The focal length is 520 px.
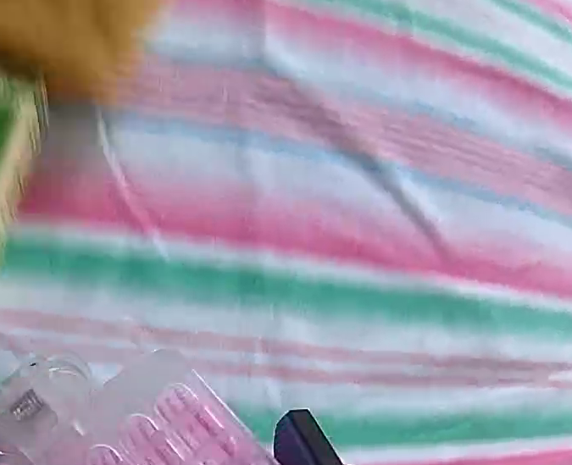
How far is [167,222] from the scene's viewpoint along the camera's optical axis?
16.2 cm

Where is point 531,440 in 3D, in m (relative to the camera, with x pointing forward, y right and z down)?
(0.198, 0.113, 0.084)

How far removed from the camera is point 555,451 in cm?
20.2

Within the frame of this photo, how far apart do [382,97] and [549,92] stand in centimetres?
12.0

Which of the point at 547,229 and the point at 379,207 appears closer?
the point at 379,207

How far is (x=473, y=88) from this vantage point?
230 mm

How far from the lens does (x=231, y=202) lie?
17.2cm

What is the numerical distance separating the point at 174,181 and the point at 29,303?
0.061 metres

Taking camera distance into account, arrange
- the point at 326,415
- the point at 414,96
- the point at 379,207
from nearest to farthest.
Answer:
the point at 326,415 < the point at 379,207 < the point at 414,96

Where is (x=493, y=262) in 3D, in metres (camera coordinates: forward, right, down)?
(0.208, 0.089, 0.011)

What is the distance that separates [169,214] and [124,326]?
38 millimetres

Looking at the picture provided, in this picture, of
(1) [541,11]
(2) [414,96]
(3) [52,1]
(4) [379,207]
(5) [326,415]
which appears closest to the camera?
(3) [52,1]

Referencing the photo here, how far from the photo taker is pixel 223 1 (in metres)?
0.194

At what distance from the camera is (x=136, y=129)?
0.167 m

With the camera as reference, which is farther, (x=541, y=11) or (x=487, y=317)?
(x=541, y=11)

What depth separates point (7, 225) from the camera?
5.51 inches

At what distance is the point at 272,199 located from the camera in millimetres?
177

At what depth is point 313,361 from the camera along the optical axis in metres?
0.168

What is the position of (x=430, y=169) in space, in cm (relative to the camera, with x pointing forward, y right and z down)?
(20.7, 6.0, -2.5)

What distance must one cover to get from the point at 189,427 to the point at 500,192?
17.5cm

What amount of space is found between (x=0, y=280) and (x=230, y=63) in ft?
0.369

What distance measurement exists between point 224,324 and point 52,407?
0.232 ft

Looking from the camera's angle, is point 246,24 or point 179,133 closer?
point 179,133
